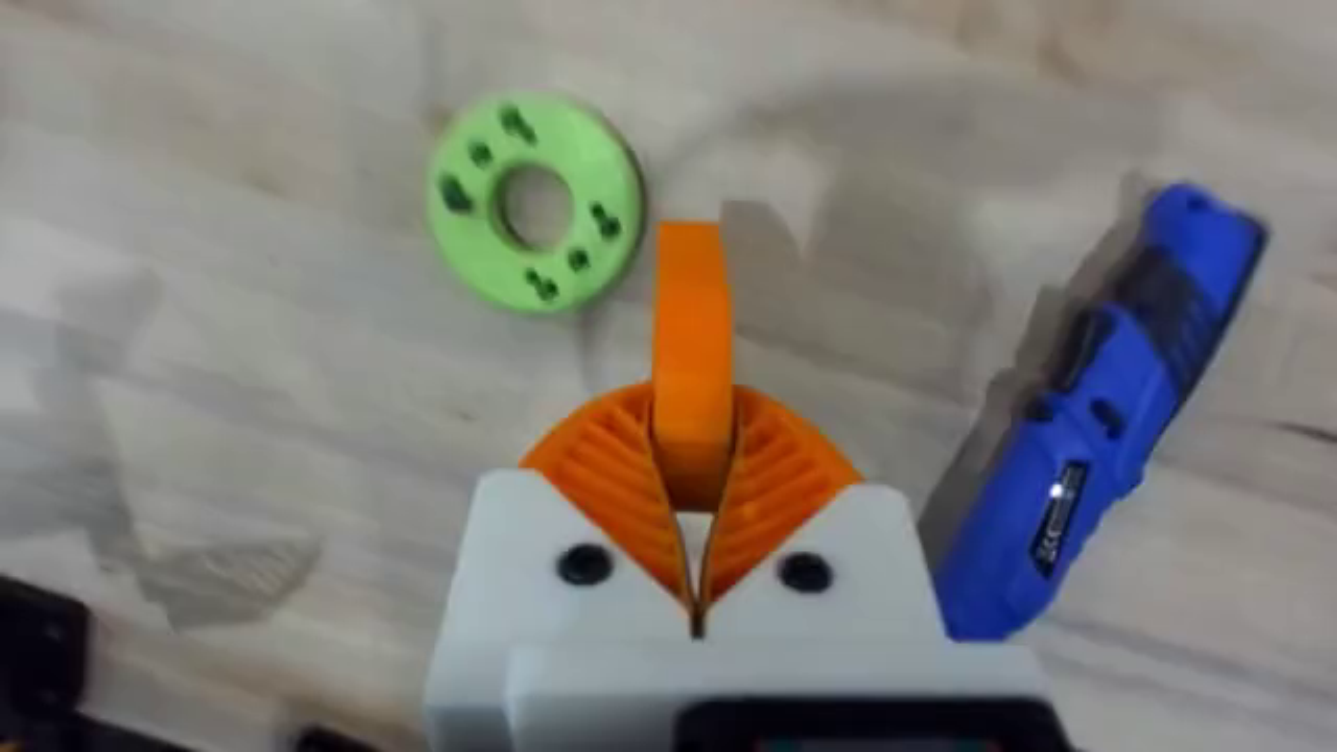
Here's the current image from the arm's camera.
Side to side, the width of the green disc is about 91 mm.
Looking through the camera, the green disc is about 314 mm away.
